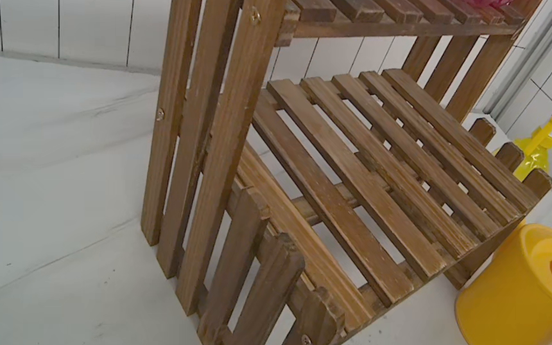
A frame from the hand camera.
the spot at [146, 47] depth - 56.9cm
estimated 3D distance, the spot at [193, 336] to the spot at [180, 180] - 12.7cm
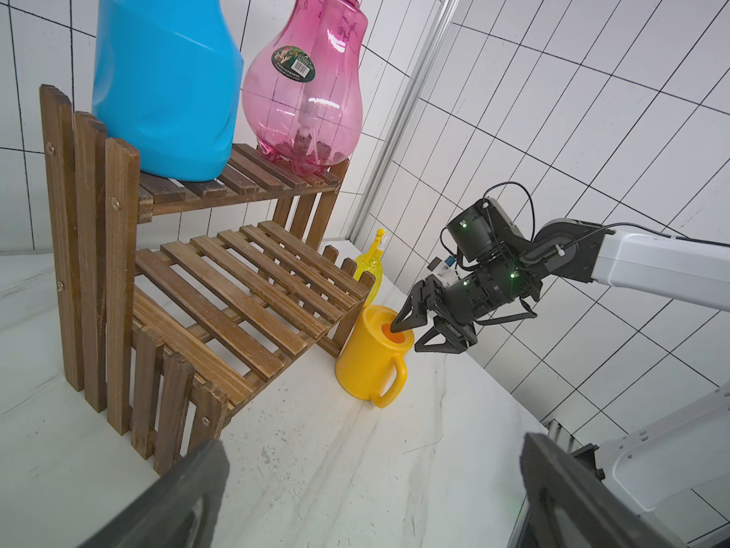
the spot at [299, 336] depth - 33.1cm
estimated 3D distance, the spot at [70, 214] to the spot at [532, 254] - 43.0cm
